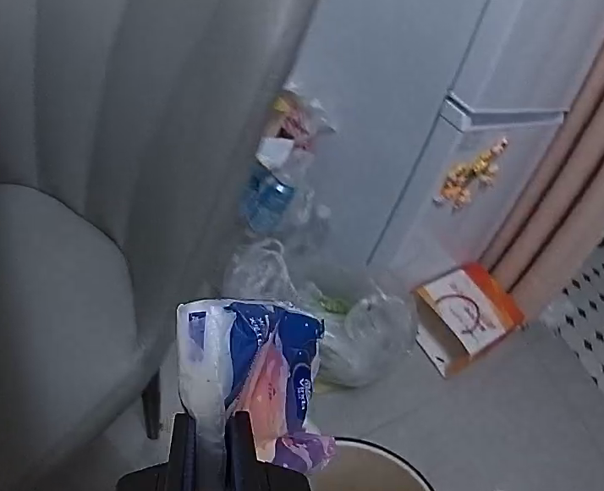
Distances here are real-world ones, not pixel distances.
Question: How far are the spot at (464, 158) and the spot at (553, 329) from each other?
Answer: About 0.809 metres

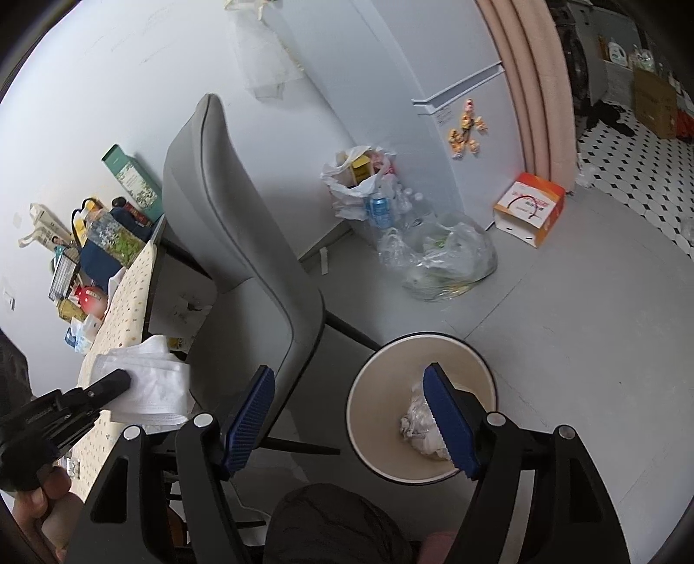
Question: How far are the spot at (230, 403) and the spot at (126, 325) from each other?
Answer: About 0.380 metres

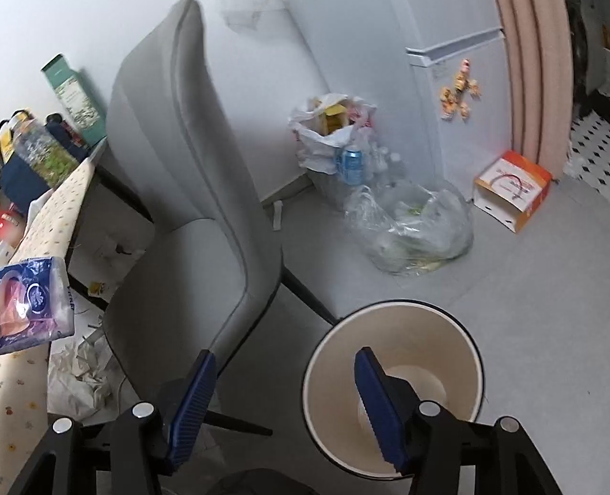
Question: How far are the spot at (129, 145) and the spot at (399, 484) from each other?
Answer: About 1.045 metres

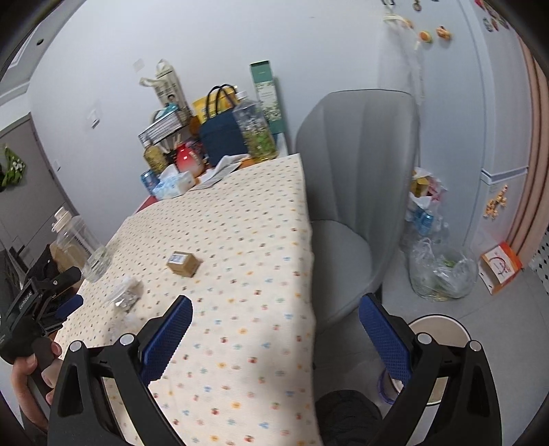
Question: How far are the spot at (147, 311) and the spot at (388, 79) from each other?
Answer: About 1.223 metres

